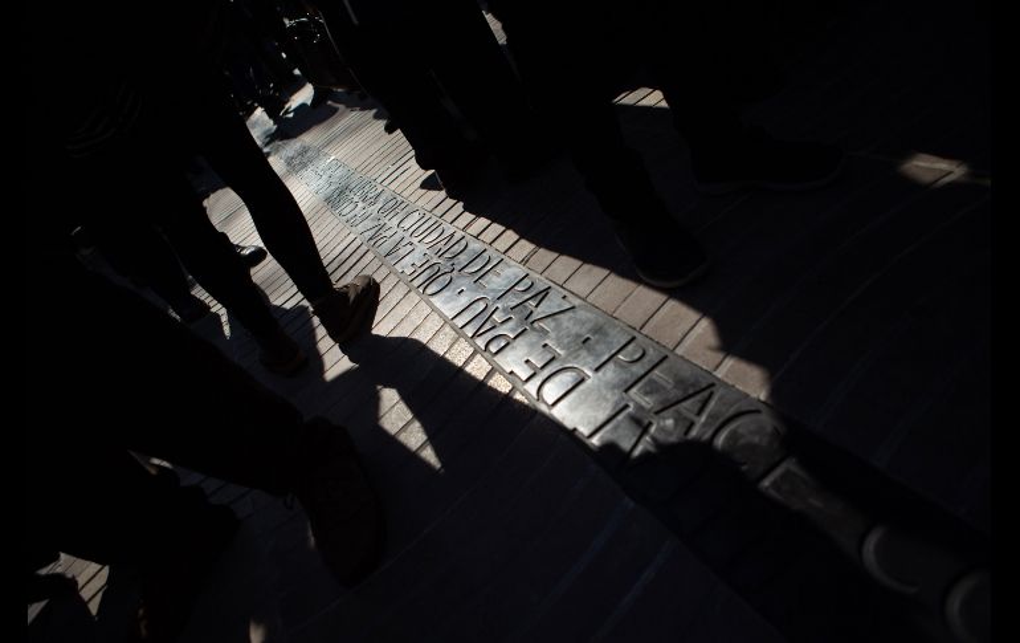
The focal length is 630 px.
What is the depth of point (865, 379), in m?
0.74
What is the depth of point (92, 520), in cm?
95.0
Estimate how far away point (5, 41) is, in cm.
77.7
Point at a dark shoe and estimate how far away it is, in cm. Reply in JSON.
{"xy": [339, 503], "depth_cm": 93.6}
